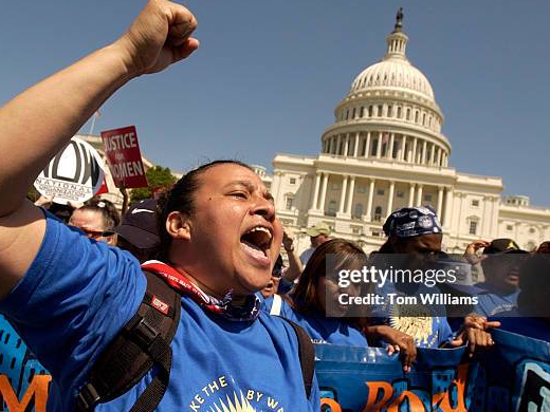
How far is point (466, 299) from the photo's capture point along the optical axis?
3.56 metres

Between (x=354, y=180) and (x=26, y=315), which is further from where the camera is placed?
(x=354, y=180)

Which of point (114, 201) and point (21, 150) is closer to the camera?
point (21, 150)

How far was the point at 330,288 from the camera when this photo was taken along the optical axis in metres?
3.07

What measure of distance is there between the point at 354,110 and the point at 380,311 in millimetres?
79608

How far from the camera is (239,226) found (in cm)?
164

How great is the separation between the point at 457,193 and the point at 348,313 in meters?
68.8

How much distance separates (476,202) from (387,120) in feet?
59.1

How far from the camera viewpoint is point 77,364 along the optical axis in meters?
1.23

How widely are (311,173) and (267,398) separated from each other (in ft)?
225

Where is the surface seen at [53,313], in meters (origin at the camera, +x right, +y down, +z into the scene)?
(-0.52, 0.25, 1.14)

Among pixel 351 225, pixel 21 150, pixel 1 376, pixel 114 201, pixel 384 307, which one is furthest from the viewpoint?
pixel 351 225

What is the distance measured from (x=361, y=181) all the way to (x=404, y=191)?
6072mm

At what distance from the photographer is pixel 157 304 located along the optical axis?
1.35 meters

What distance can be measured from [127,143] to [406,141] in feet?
237

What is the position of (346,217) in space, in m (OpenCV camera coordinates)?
(9.44, 1.48, 64.76)

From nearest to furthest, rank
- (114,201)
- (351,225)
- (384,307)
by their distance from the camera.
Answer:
(384,307)
(114,201)
(351,225)

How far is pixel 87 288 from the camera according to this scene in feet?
3.87

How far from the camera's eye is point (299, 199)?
69139mm

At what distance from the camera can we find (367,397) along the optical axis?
2.83 m

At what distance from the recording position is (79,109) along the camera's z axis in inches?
42.8

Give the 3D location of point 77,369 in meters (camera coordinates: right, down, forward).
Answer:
(-0.50, 0.42, 1.24)

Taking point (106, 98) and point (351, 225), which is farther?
point (351, 225)
